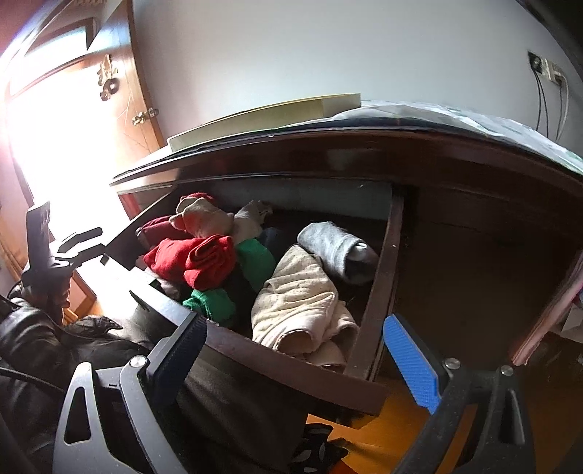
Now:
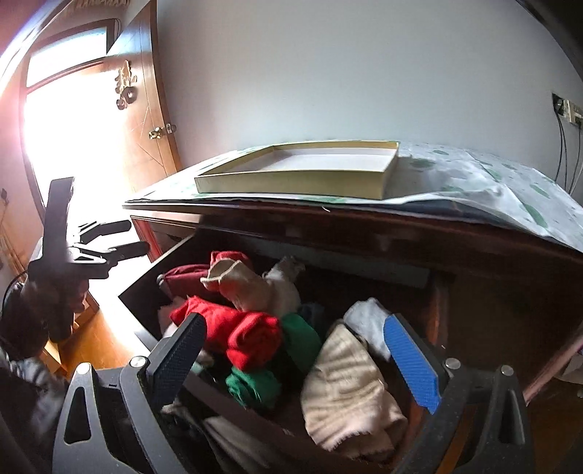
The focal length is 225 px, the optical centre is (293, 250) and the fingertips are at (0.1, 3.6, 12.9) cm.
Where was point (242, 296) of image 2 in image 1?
[203, 225]
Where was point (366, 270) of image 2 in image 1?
[331, 205]
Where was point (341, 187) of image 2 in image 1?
[287, 118]
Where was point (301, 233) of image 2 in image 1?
[258, 166]
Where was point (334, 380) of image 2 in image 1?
[282, 291]
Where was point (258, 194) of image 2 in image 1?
[219, 139]
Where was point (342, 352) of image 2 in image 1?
[293, 266]
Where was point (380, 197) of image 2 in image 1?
[320, 118]
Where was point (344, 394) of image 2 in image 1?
[290, 302]
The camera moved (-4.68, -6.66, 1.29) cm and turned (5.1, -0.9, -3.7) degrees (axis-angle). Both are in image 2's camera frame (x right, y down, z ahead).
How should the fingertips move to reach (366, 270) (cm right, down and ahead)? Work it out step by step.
Match in image 1: (331, 205)
Lens distortion: small
With the camera's turn undone = (331, 205) rotated by (-5.1, 0.9, 3.7) degrees = (336, 228)
Disparity in y = 228 − 270 = -42 px
Pixels from centre = 228 − 250 = -22 px
Depth = (focal length × move down − pixels from centre × move ahead) / disparity = (225 × (-6.66) − (-22) × 1.29) / (-42) = (-1498.5 − (-28.38)) / (-42) = -1470.12 / (-42) = 35.0 cm
Right of the camera ≈ 11.8 cm
Down from the camera ≈ 3.2 cm
Offset = (right, down, depth) − fingertips = (11.8, 3.2, 35.0) − (0.1, 3.6, 12.9) = (11.7, -0.4, 22.1) cm
Would the fingertips close on that exact spot? no
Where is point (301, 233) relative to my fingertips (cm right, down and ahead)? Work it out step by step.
Match in image 1: (258, 166)
Lens distortion: too large to triangulate
Depth ≈ 26.5 cm
Right of the camera ≈ 0.8 cm
Down from the camera ≈ -2.1 cm
Offset = (right, down, depth) − fingertips = (0.8, -2.1, 26.5) − (0.1, 3.6, 12.9) = (0.7, -5.7, 13.6) cm
Would the fingertips close on that exact spot? no
